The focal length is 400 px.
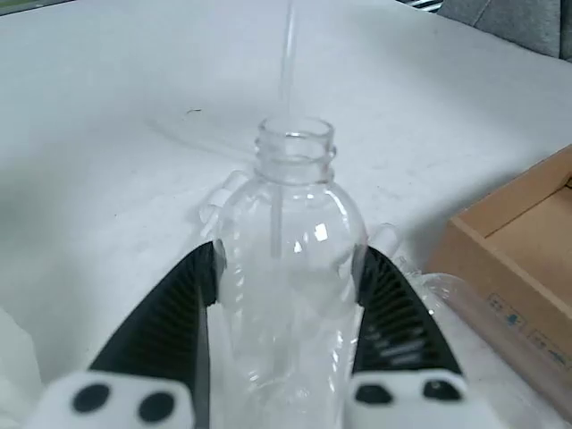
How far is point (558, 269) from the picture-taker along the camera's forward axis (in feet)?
0.839

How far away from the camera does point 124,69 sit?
46.9 centimetres

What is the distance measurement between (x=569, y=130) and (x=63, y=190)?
455mm

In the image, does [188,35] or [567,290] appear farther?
[188,35]

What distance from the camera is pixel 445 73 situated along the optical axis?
482 millimetres

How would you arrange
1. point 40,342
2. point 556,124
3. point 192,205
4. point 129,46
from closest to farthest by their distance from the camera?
point 40,342 < point 192,205 < point 556,124 < point 129,46

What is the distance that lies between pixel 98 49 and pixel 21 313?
1.275 feet

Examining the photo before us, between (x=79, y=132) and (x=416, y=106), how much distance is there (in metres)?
0.330

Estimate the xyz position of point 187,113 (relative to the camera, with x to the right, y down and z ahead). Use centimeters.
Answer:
(-9.2, -9.3, 40.0)

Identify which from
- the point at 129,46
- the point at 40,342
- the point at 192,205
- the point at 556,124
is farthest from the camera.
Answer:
the point at 129,46

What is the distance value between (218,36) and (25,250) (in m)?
0.395

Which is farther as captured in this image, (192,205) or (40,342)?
(192,205)

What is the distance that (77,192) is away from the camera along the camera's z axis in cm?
30.9

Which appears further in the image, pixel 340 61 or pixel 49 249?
pixel 340 61

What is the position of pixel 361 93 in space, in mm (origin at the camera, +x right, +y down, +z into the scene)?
(88, -125, 442)

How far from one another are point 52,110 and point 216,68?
18.2 cm

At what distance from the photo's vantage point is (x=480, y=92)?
44.9 cm

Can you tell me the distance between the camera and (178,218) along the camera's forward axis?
292 millimetres

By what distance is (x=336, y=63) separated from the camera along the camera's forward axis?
19.53 inches

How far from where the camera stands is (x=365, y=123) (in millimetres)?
397

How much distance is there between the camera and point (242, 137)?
369 millimetres

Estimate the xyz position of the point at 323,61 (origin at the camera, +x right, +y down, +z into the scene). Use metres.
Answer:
(0.053, -0.181, 0.500)

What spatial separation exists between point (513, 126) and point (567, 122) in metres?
0.056
